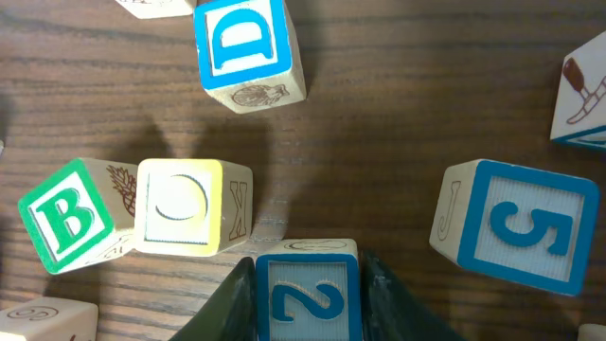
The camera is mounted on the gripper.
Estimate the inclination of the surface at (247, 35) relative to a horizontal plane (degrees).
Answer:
1°
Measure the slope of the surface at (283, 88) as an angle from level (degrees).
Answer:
90°
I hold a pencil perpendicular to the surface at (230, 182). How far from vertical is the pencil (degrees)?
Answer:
87°
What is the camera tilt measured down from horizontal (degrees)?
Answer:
80°
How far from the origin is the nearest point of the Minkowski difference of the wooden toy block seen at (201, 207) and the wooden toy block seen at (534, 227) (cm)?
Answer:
6.3 cm
